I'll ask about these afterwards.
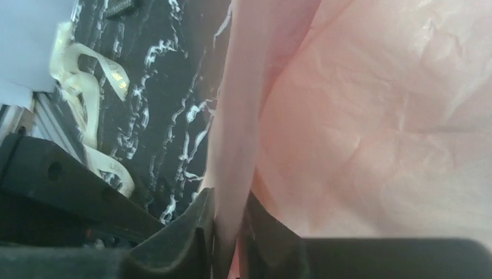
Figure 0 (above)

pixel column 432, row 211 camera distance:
16.6 centimeters.
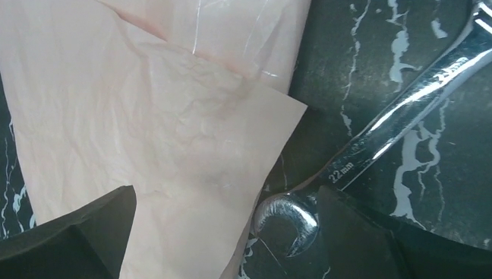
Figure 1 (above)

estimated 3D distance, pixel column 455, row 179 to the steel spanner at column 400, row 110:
5.0 centimeters.
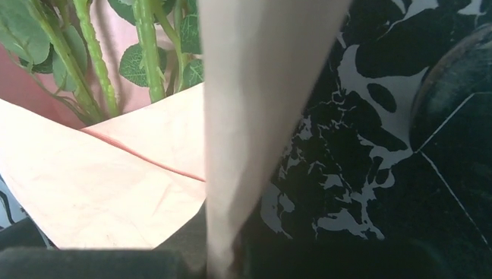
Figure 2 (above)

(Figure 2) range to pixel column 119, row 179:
15.8 centimeters.
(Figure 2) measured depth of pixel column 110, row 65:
15.6 centimeters.
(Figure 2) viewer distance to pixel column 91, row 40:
15.3 centimeters.
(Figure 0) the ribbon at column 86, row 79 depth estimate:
48.4 centimeters.
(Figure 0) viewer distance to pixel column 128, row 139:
43.1 centimeters.
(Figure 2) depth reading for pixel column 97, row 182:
16.4 centimeters.
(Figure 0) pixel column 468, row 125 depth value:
15.9 centimeters.
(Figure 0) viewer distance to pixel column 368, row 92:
19.4 centimeters.
